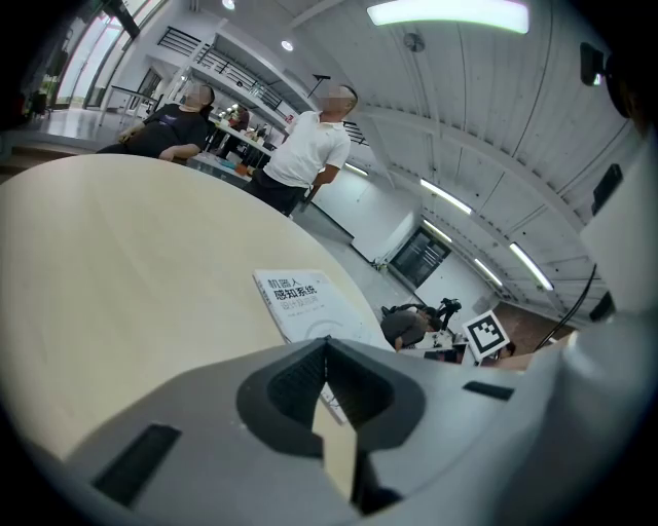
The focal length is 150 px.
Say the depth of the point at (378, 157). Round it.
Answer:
~11 ft
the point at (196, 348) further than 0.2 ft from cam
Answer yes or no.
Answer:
yes
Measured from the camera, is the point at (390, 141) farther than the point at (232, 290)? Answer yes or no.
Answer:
yes
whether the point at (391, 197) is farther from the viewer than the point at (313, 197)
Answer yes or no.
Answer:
no
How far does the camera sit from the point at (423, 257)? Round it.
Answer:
~16 ft
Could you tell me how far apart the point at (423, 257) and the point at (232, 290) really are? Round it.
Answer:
~19 ft
